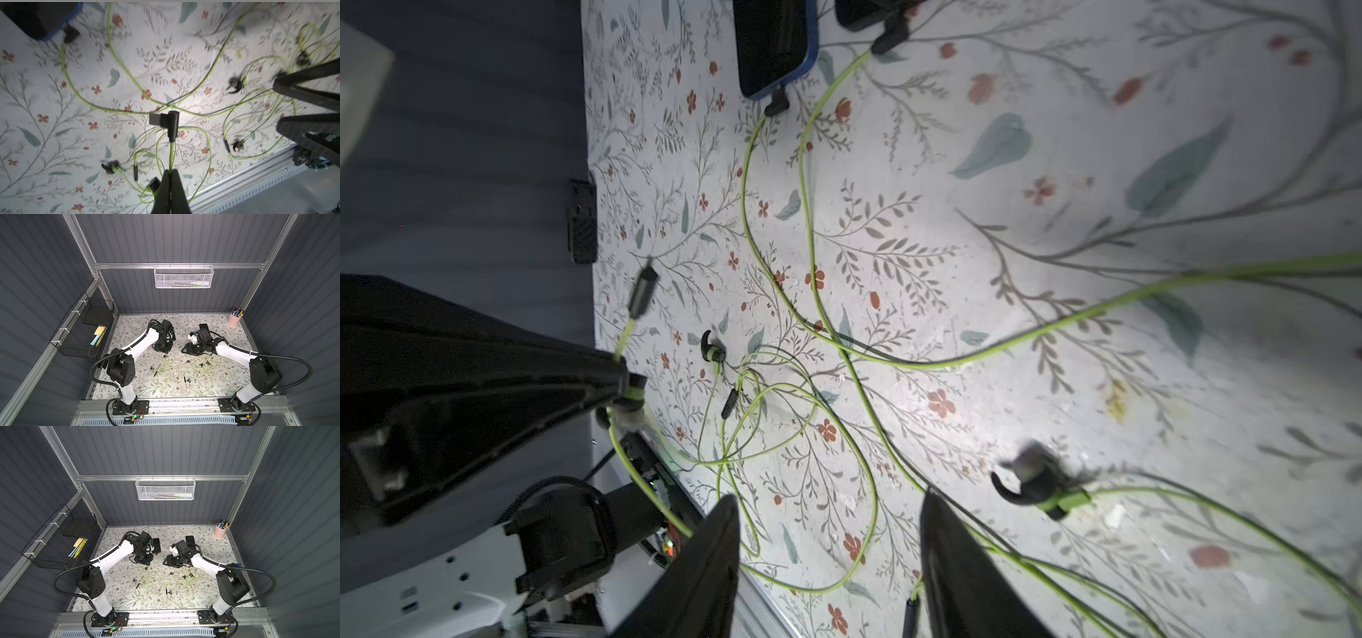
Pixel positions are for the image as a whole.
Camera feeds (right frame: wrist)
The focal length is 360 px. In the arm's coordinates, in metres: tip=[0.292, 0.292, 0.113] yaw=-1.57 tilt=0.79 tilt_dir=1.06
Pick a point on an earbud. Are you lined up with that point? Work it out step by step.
Earbud: pixel (1031, 481)
Going straight down, the gripper lands at: (979, 410)
Offset right in the image ~ 0.026 m
Offset up in the image ~ -0.019 m
Image right, in the arm's axes = (cos(yaw), sin(yaw)) = (cos(-1.57), sin(-1.57)) = (0.001, -1.000)
Image up, in the arm's axes = (-sin(yaw), cos(yaw)) = (1.000, 0.001)
Move = offset right * image right + offset up * image up = 0.026 * (0.001, -1.000) + (-0.019) * (1.000, 0.001) = (-0.019, -0.026) m
Goal = tip + move = (0.292, 0.292) + (-0.019, -0.026) = (0.273, 0.266) m
Length of the move = sqrt((-0.019)**2 + (-0.026)**2) = 0.032 m
Lined up (within 0.02 m)? 0.032 >= 0.02, so no
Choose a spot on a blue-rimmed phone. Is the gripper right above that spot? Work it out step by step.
Blue-rimmed phone: pixel (774, 44)
Going straight down, the gripper lands at: (979, 410)
Offset right in the image ~ -0.128 m
Offset up in the image ~ 0.190 m
Image right, in the arm's axes = (cos(yaw), sin(yaw)) = (cos(-1.57), sin(-1.57)) = (0.001, -1.000)
Image up, in the arm's axes = (-sin(yaw), cos(yaw)) = (1.000, 0.001)
Move = offset right * image right + offset up * image up = -0.128 * (0.001, -1.000) + 0.190 * (1.000, 0.001) = (0.190, 0.128) m
Goal = tip + move = (0.292, 0.292) + (0.190, 0.128) = (0.482, 0.420) m
Length of the move = sqrt(0.190**2 + 0.128**2) = 0.229 m
Lined up (within 0.02 m)? 0.229 >= 0.02, so no
